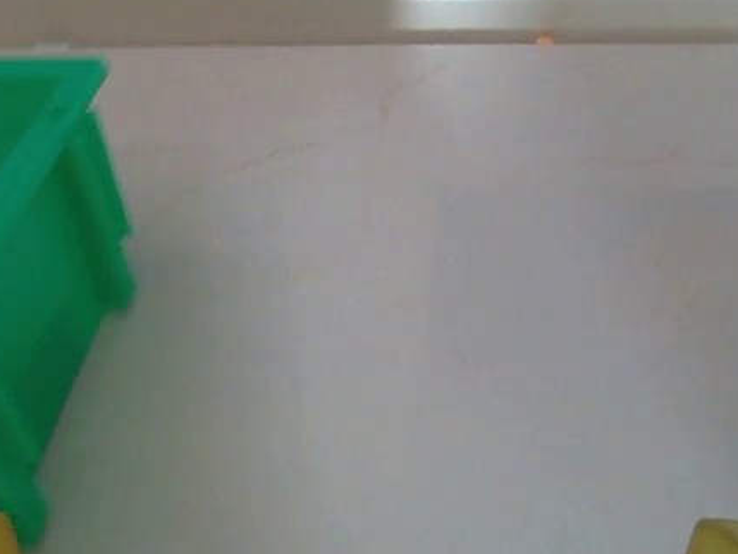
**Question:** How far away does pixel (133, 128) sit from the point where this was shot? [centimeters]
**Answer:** 33.8 centimeters

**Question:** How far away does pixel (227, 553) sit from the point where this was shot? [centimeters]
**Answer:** 17.4 centimeters

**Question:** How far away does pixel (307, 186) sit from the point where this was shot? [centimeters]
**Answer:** 29.9 centimeters

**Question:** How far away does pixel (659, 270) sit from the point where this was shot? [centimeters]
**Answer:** 25.9 centimeters

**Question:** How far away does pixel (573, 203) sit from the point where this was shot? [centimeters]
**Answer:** 29.1 centimeters

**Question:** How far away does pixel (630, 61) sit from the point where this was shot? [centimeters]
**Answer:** 39.2 centimeters

